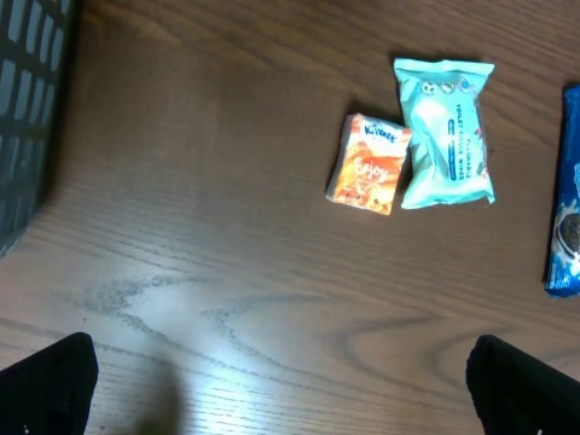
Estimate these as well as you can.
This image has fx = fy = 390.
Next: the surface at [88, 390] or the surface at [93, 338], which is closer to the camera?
the surface at [88, 390]
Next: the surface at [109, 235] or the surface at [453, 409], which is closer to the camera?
the surface at [109, 235]
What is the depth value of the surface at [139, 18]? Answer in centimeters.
29.8 centimeters
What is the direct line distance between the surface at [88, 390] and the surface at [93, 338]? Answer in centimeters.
25.8 centimeters
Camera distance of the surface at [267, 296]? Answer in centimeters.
34.4 centimeters
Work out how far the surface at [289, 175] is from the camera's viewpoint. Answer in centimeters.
33.4 centimeters
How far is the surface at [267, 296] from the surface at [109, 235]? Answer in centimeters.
14.2 centimeters
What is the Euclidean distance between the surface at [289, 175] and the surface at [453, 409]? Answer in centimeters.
28.7 centimeters
